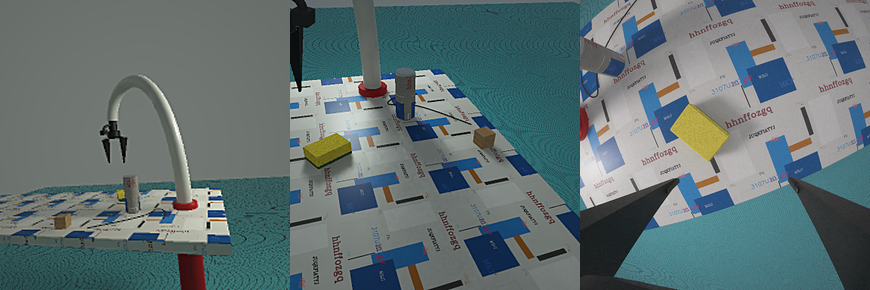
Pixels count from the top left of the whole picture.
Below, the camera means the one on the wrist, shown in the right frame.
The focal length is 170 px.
Q1. Needed: the hand-frame displacement taking the fingertips to the can seen at (x=594, y=57). Roughly is fine.
A1. Left: 240 millimetres, then up: 173 millimetres, then forward: 57 millimetres.

Q2. pointing at the sponge seen at (x=699, y=132): required horizontal and vertical move
Roughly is fine.
A2. Left: 61 millimetres, then up: 35 millimetres.

Q3. How far in front of the end effector tip, along its axis, is the sponge seen at (x=699, y=132)? Roughly is fine.
A3. Approx. 130 millimetres.

